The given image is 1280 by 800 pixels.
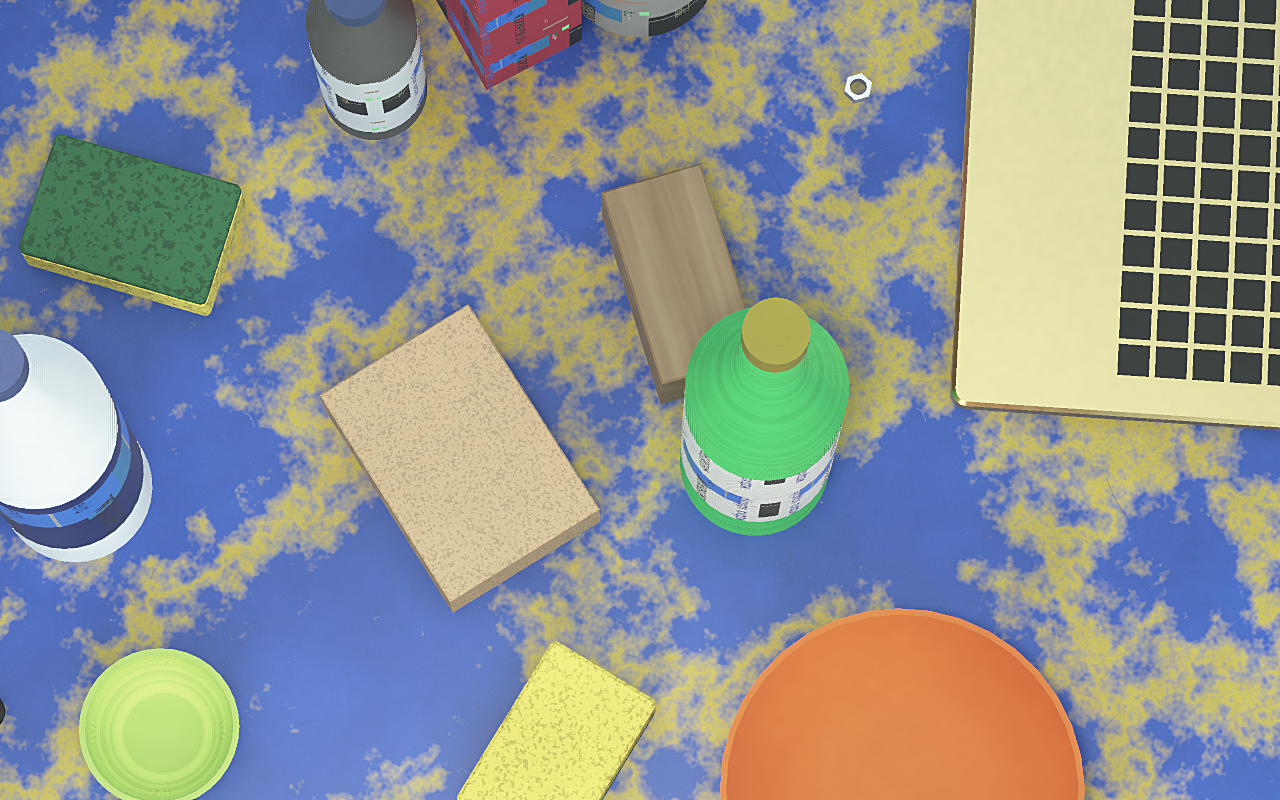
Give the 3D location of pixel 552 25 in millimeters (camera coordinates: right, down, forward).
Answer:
(-44, -189, 2119)

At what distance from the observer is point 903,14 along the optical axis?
7.138 feet

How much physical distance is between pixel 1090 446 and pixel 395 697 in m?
0.37

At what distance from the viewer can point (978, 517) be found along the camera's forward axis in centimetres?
212.2

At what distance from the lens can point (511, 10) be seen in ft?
6.75

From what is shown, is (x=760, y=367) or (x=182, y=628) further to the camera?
(x=182, y=628)

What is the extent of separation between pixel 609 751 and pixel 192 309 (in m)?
0.31

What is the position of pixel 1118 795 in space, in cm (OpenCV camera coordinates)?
(23.9, 19.7, 209.3)

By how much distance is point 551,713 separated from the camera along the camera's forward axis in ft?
6.79

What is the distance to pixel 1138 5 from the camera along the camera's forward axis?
2.16m

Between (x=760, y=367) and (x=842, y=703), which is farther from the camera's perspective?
(x=842, y=703)

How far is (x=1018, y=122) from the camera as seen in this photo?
215.2cm

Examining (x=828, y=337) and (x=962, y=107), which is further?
(x=962, y=107)

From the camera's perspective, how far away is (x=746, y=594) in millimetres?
2113

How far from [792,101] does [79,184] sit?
367 millimetres

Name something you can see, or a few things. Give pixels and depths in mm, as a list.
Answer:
- bowl [159,726]: 2094 mm
- block [671,268]: 2096 mm

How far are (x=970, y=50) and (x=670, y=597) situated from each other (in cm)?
32.3

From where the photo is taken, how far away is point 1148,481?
2.13 metres
